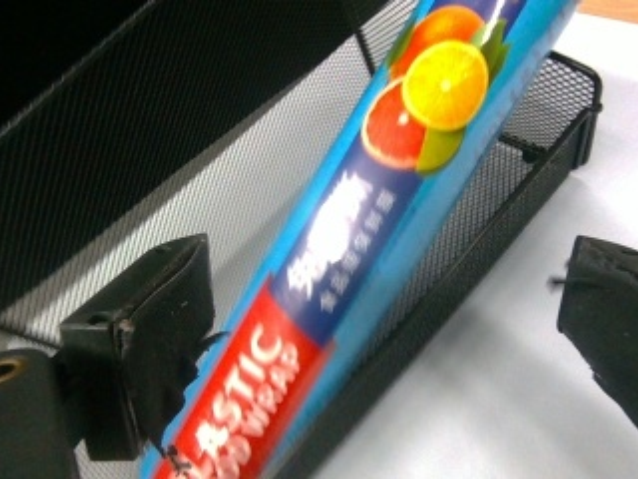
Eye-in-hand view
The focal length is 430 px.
true distance the point at (306,272) to the point at (300,216) (cm):
2.4
sensor-to-point at (240,330) distance (cm):
17.5
the point at (383,126) distance from viewpoint (cm):
16.5
nearer to lens (the point at (210,244) / the point at (481,94)):
point at (481,94)
camera-to-point at (306,272) distance (cm):
16.8
the point at (337,364) depth estimate (cm):
17.4
straight-line distance the point at (337,364) to the point at (383,126) (cm):
9.5
straight-line distance the point at (481,94) to the point at (240,330) (cm):
13.1
